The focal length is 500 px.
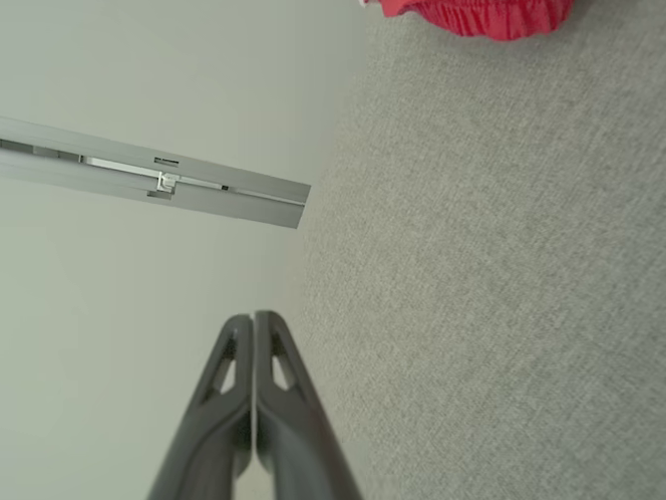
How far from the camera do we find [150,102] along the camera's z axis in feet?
2.149

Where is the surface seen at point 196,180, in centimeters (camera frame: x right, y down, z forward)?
(-20.2, -10.4, 72.1)

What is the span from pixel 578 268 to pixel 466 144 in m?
0.084

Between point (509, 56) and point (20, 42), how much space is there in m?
0.605

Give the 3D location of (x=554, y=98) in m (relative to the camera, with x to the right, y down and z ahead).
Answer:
(0.078, -0.054, 0.199)

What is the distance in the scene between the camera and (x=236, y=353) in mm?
91

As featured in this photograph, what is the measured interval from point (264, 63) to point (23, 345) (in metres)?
0.608

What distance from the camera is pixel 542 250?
18.9 cm

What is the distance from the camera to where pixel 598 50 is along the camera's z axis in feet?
0.610

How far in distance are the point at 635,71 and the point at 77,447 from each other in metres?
1.053

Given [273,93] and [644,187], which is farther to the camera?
[273,93]

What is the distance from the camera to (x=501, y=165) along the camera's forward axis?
0.705 ft

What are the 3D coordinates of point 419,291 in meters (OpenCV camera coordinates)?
(0.040, 0.020, 0.245)

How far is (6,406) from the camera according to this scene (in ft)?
2.675

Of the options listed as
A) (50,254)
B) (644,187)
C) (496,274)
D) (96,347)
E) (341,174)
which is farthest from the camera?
(96,347)

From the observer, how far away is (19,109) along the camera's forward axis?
608 millimetres

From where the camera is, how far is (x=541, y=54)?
20.9 centimetres

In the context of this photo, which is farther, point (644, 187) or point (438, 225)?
point (438, 225)

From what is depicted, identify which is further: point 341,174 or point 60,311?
point 60,311

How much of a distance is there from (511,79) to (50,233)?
0.686 meters

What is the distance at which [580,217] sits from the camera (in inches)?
7.03

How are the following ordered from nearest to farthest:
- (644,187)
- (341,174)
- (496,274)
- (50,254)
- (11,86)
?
1. (644,187)
2. (496,274)
3. (341,174)
4. (11,86)
5. (50,254)

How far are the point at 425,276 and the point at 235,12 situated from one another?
528mm
